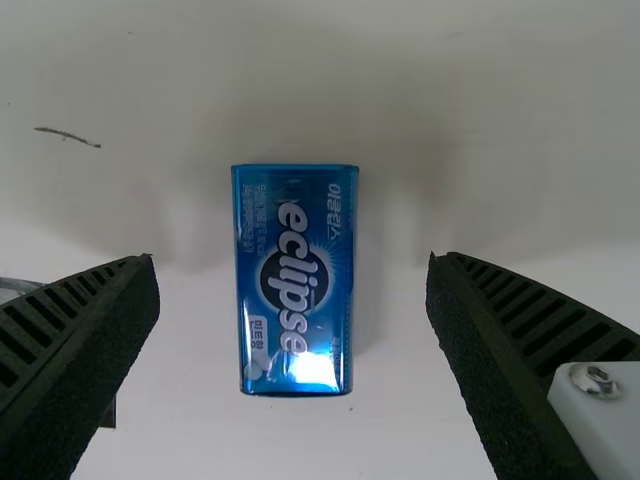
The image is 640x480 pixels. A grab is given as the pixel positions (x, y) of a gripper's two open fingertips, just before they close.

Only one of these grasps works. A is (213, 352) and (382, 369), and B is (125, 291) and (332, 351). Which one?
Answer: A

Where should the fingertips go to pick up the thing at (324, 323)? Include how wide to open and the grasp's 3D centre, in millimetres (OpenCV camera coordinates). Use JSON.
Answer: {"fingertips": [[216, 270], [383, 272]], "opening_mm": 59, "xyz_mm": [-8, 11, 139]}

